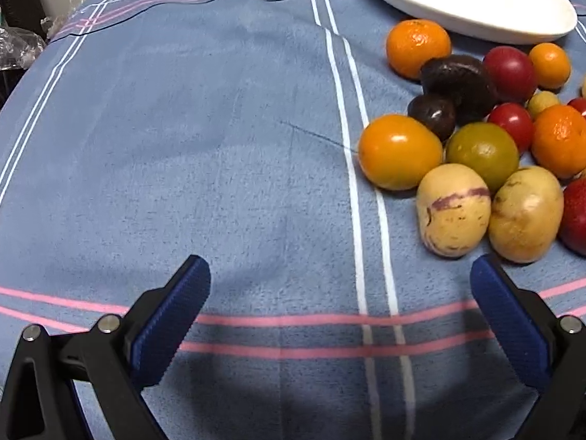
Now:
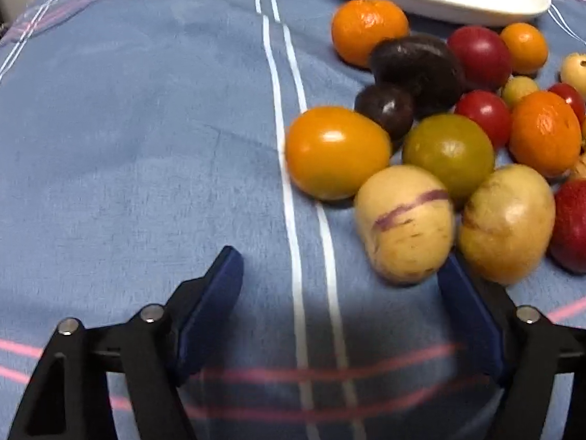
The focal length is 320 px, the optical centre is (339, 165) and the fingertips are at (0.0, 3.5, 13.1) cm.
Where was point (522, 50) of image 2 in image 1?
[547, 68]
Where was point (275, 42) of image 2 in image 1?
[337, 54]
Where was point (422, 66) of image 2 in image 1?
[463, 83]
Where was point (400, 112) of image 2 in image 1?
[445, 119]
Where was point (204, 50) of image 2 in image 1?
[272, 57]
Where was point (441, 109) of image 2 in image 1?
[478, 117]
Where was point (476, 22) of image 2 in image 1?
[508, 41]
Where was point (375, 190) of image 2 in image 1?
[436, 182]
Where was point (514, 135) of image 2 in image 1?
[535, 140]
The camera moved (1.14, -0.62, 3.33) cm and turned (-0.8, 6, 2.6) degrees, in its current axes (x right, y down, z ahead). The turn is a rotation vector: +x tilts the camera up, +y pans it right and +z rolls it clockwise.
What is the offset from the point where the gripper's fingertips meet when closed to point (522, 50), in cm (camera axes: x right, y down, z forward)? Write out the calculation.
In image 1: (547, 68)
Lens distortion: too large to triangulate
Depth by eye ~ 18.0 cm
Right of the camera ~ 12.3 cm
Down from the camera ~ -7.7 cm
Offset = (right, down, depth) - fingertips = (12.3, -7.7, 18.0) - (0.0, 3.5, 13.1) = (12.3, -11.2, 4.9) cm
Would the fingertips close on that exact spot? no
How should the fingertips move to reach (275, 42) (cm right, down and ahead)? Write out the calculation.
In image 1: (337, 54)
Lens distortion: too large to triangulate
Depth by eye ~ 17.9 cm
Right of the camera ~ -3.8 cm
Down from the camera ~ -7.3 cm
Offset = (right, down, depth) - fingertips = (-3.8, -7.3, 17.9) - (0.0, 3.5, 13.1) = (-3.8, -10.8, 4.8) cm
Would the fingertips close on that exact spot? no
